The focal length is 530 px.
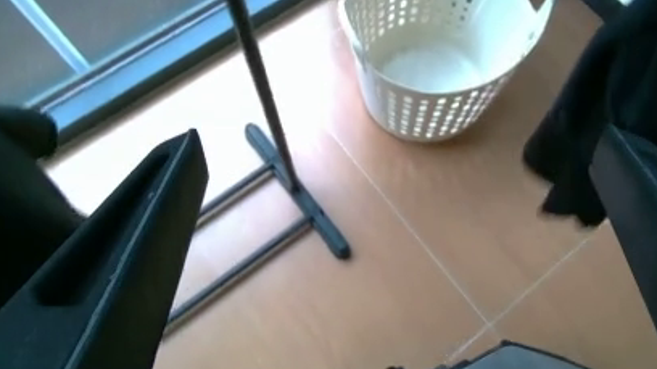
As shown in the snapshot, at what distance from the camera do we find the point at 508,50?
121.8cm

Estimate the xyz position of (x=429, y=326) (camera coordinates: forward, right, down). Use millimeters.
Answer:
(1193, 230, 322)

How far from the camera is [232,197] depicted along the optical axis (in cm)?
131.3

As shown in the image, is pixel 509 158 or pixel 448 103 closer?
pixel 448 103

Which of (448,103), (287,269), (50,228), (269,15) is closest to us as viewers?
(50,228)

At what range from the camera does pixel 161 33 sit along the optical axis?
1.407 m

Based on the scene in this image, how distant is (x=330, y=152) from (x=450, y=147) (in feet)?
1.004

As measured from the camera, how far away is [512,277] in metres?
1.216

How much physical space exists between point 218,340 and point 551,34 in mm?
1202

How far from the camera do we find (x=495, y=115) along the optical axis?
4.471 ft

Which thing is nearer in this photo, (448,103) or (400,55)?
(448,103)

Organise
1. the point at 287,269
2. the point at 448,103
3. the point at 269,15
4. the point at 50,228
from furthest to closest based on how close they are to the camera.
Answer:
the point at 269,15
the point at 287,269
the point at 448,103
the point at 50,228

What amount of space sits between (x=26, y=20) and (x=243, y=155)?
55.3cm

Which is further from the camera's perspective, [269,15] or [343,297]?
[269,15]

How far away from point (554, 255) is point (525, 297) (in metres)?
0.128

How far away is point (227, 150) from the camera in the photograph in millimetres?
1358

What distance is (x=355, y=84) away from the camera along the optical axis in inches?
55.34

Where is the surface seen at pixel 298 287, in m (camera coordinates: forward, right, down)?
(1.235, -0.067, 0.238)

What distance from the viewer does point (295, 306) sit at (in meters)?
1.221

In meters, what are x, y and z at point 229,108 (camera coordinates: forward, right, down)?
(1.397, -0.259, -0.201)

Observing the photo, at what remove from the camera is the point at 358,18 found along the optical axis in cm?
119.6

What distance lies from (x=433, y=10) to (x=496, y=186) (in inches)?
18.86

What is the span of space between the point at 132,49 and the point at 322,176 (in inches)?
23.72
